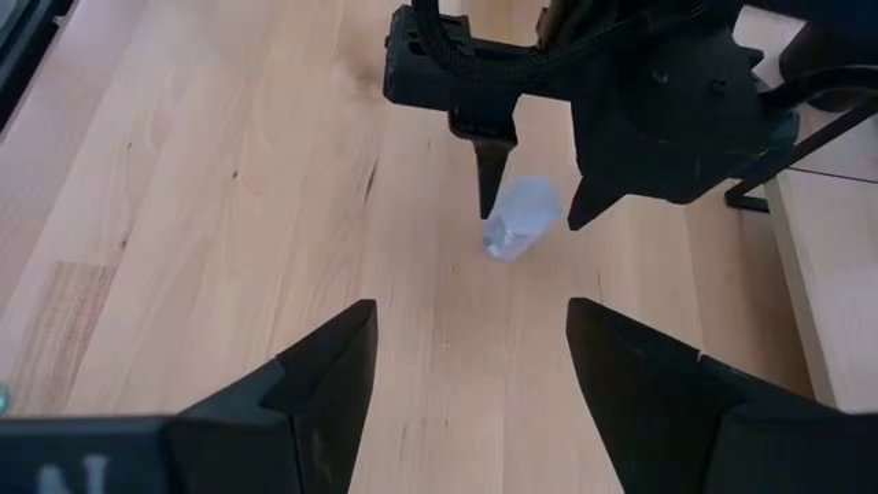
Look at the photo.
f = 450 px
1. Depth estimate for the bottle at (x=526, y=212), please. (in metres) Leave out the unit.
0.251
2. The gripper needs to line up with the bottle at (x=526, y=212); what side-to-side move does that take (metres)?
0.038 to the right
